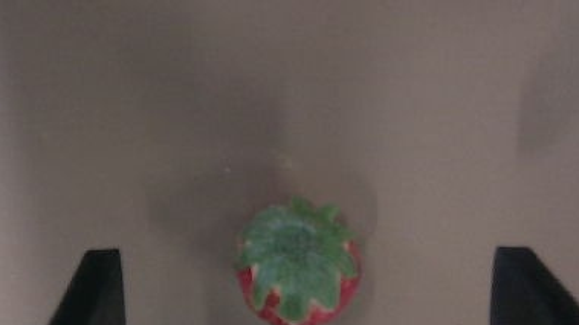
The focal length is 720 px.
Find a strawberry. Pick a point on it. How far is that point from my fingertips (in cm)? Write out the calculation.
Where the fingertips would meet: pixel (306, 281), depth ≈ 15.9 cm
Strawberry: pixel (298, 263), depth ≈ 17.0 cm
Forward = object depth - fingertip depth = 17.0 - 15.9 = 1.1 cm
Right of the fingertips ≈ -0.1 cm
Down from the fingertips ≈ -0.2 cm
Straight-line distance = sqrt(forward^2 + right^2 + down^2) = sqrt(1.1^2 + (-0.1)^2 + (-0.2)^2) = 1.1 cm
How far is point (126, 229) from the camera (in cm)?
19.4
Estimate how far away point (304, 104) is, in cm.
17.6
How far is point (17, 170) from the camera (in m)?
0.187
